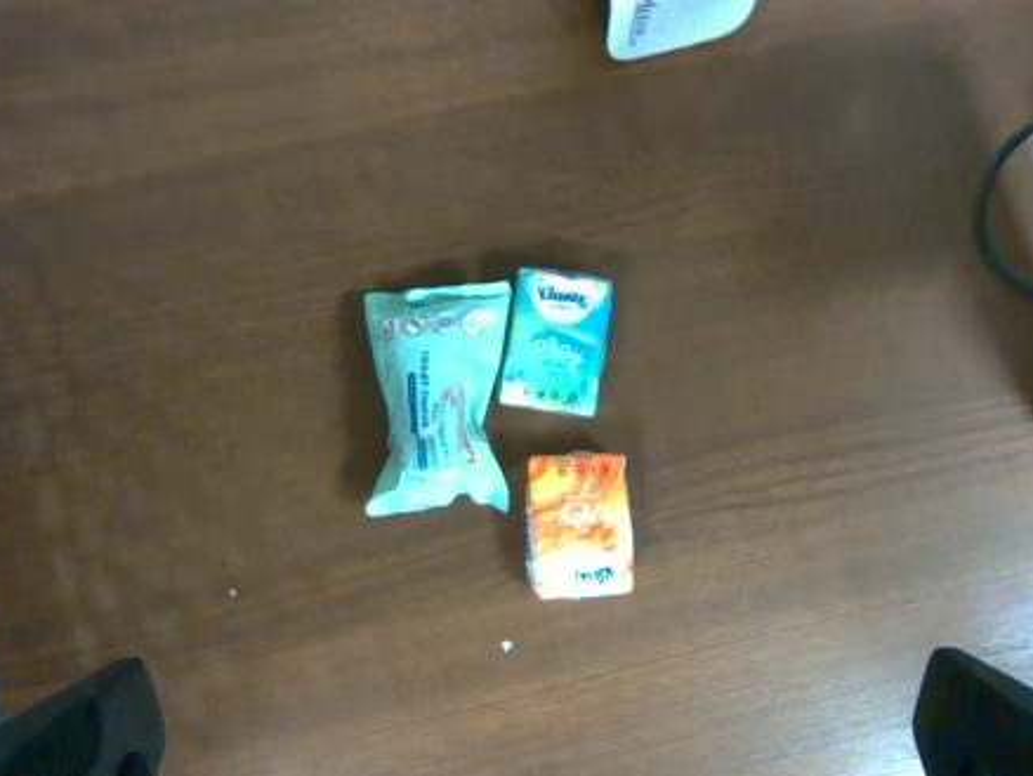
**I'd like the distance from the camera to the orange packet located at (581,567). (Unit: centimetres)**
40.3 cm

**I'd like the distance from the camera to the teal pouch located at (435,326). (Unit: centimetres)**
39.4 cm

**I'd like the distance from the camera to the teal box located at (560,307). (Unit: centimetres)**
41.1 cm

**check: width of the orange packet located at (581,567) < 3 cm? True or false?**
false

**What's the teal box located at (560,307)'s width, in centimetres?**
5.0 cm

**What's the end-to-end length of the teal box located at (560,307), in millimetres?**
74 mm

